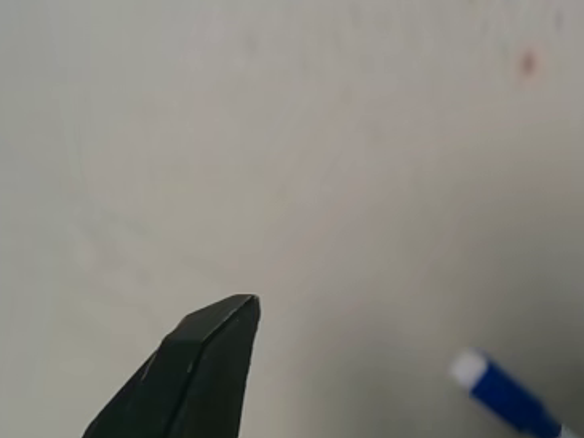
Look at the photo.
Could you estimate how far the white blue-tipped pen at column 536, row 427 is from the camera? Approx. 197 mm
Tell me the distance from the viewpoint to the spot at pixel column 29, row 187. Approx. 203 mm
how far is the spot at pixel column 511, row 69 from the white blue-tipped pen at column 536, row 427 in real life Approx. 118 mm
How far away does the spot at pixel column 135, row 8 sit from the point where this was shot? Approx. 203 mm
